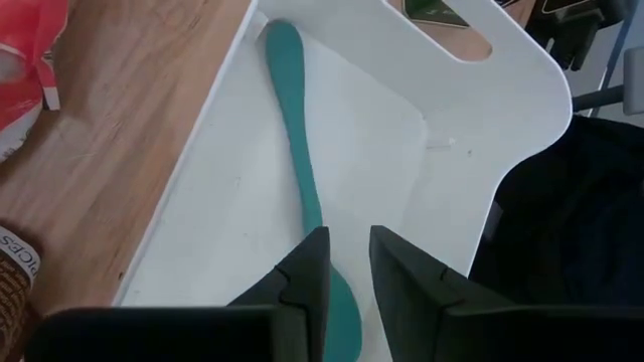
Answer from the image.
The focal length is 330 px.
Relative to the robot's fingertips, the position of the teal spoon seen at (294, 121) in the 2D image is higher.
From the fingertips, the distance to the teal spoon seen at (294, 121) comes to 85 mm.
